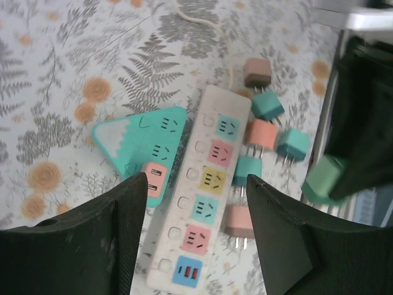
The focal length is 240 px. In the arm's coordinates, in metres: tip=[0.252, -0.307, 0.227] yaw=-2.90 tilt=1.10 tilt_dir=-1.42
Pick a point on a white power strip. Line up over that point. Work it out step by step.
White power strip: pixel (197, 175)
Going straight down, the gripper lands at: (174, 191)
Gap right in the image ~ 0.033 m
Gap up in the image ~ 0.023 m
Image right, in the arm's axes = (cos(yaw), sin(yaw)) = (cos(-2.90), sin(-2.90)) = (-0.971, -0.239)
Image up, in the arm's axes = (-sin(yaw), cos(yaw)) = (0.239, -0.971)
Move = gap right * image right + gap up * image up = 0.033 * (-0.971, -0.239) + 0.023 * (0.239, -0.971) = (-0.027, -0.030) m
Target = tip + move = (0.252, -0.307) + (-0.027, -0.030) = (0.225, -0.337) m
Length of the move = sqrt((-0.027)**2 + (-0.030)**2) = 0.040 m
Already lined up (within 0.02 m)? 0.040 >= 0.02, so no
